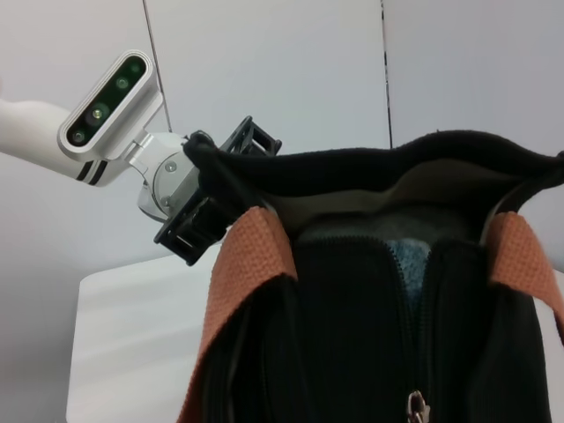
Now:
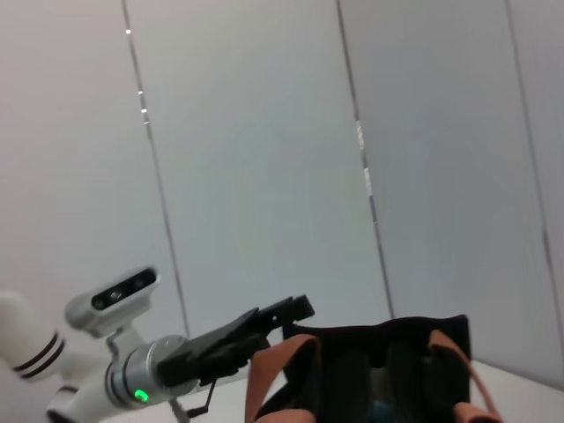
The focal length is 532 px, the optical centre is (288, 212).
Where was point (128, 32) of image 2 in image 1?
out of view
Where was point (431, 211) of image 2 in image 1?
[446, 72]
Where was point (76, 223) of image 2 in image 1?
[57, 69]
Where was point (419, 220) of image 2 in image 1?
[433, 83]
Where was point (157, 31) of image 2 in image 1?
out of view
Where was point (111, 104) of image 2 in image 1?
out of view
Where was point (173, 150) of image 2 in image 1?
out of view
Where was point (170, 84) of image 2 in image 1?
out of view
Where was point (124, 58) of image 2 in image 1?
out of view
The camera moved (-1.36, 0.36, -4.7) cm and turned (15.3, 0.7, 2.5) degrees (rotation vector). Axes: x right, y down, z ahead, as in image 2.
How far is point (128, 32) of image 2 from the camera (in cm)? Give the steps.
In image 1: out of view, so can't triangulate
Depth by eye ≈ 86.5 cm
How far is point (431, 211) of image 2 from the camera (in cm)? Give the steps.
In image 1: (446, 72)
Lens distortion: small
With the camera's turn undone = (446, 72) rotated by (-15.3, -0.7, -2.5) degrees = (431, 211)
Disparity in x = 431 − 431 = 0 px, too small to triangulate
Depth by eye ≈ 91.2 cm
